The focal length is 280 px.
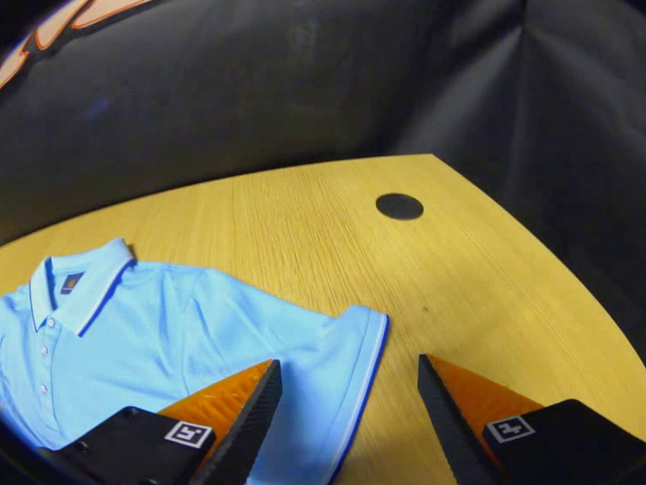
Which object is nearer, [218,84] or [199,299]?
[199,299]

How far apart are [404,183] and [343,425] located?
0.988 ft

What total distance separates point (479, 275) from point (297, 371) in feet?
0.56

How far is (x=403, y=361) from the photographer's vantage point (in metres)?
0.15

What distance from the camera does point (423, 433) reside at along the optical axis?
0.377 feet

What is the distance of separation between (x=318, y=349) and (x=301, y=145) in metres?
0.31

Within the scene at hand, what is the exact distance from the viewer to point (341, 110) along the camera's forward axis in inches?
13.56

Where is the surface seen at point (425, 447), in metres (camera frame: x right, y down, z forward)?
(0.054, 0.133, 0.107)

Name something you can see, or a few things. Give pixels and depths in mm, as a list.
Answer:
- light blue polo shirt [159,350]: 156 mm
- wooden table [486,290]: 195 mm

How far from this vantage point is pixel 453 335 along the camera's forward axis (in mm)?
167

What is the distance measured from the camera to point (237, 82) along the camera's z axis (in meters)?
0.27

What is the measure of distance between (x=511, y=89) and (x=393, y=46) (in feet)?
1.00

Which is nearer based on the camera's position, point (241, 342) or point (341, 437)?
point (341, 437)

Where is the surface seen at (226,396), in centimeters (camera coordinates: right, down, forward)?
(-4.5, 7.7, 9.9)

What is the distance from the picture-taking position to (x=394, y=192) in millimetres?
311

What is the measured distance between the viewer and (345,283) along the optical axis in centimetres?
20.7

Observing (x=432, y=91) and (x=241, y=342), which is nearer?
(x=241, y=342)

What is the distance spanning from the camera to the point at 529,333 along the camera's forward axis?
159 millimetres
